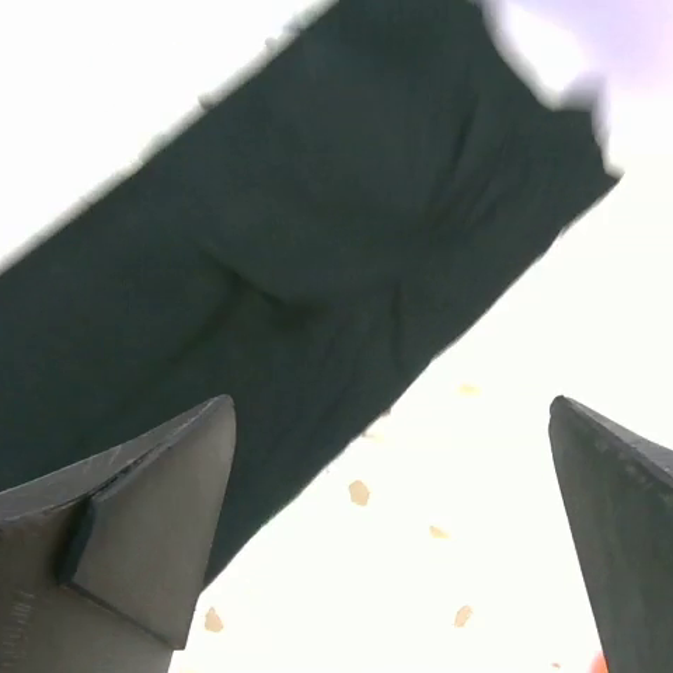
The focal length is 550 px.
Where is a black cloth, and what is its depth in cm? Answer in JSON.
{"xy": [286, 265], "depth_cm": 38.9}
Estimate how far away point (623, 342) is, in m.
0.424
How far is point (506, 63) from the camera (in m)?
0.426
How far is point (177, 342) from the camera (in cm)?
37.9
